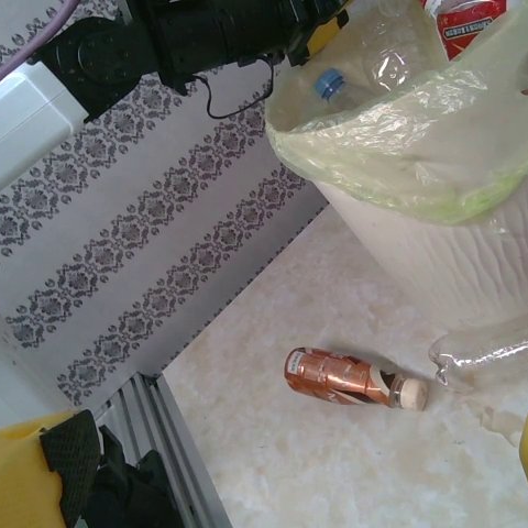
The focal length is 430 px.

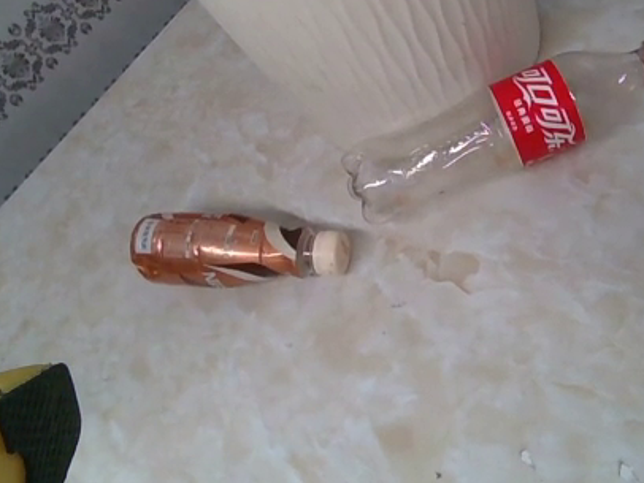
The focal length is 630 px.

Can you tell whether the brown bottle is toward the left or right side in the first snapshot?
Right.
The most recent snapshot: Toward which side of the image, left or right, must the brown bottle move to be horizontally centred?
Right.
